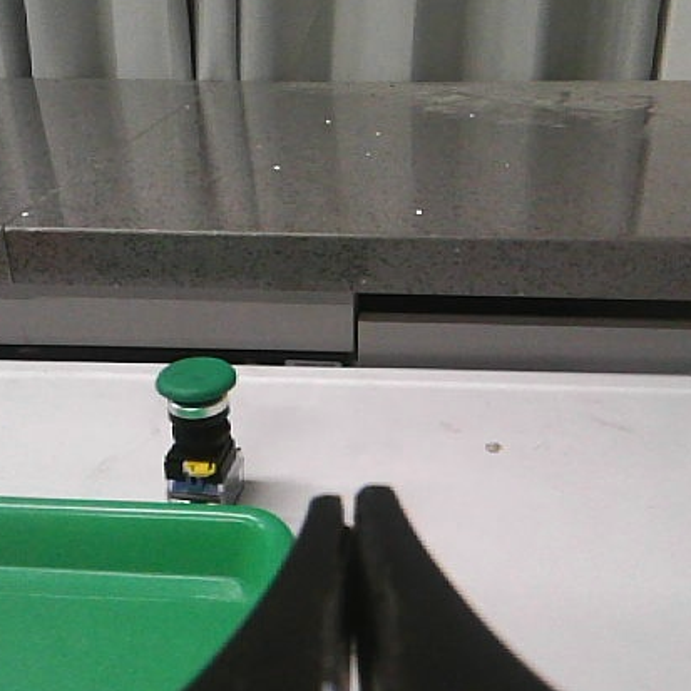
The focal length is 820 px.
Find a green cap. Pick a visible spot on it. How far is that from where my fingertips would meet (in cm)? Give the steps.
Where the fingertips would meet: pixel (365, 554), depth ≈ 11.7 cm
Green cap: pixel (199, 380), depth ≈ 38.7 cm
Ahead = object depth - fingertip depth = 38.7 - 11.7 = 27.0 cm
Right of the fingertips ≈ -7.1 cm
Down from the fingertips ≈ -0.7 cm
Total distance = √(ahead² + right² + down²) = √(27.0² + (-7.1)² + (-0.7)²) = 27.9 cm
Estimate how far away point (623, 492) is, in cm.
43.4
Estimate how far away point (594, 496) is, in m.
0.431
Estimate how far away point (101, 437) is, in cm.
48.7
